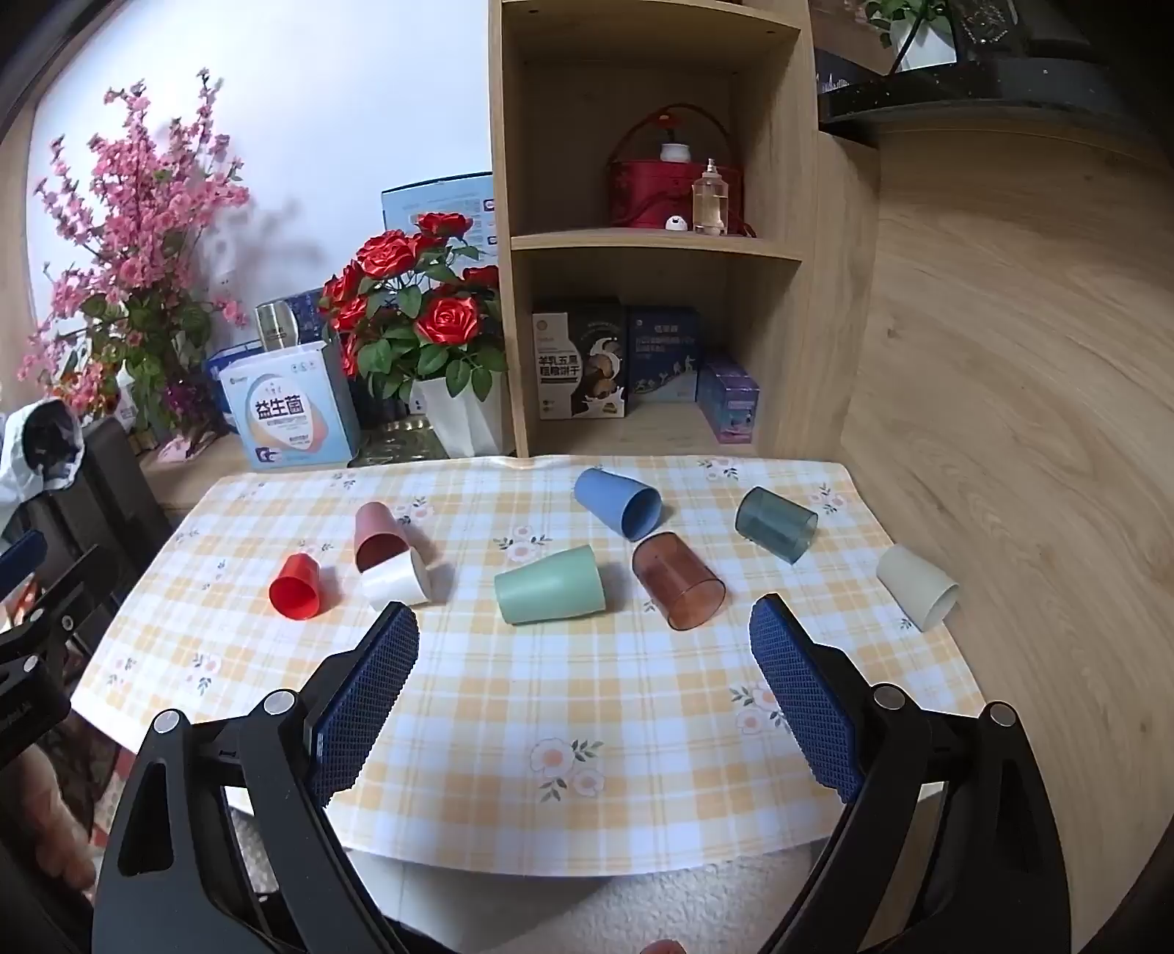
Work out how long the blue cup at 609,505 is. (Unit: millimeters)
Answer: 121 millimeters
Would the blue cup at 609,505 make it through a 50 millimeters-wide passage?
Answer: No
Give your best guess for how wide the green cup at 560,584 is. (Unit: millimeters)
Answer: 62 millimeters
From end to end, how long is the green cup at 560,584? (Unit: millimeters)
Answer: 103 millimeters
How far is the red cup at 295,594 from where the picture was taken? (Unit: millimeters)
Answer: 473 millimeters
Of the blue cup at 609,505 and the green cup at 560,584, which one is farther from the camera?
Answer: The blue cup
